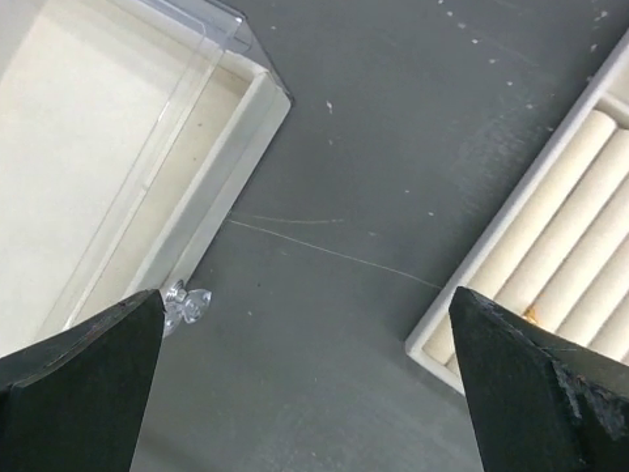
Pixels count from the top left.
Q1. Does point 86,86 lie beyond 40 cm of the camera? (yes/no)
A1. no

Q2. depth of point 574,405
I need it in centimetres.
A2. 8.1 cm

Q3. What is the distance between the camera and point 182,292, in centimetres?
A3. 25.3 cm

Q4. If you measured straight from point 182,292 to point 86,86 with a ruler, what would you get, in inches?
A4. 4.3 in

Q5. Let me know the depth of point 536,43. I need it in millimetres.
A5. 259 mm

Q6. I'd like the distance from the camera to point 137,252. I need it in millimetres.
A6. 235 mm

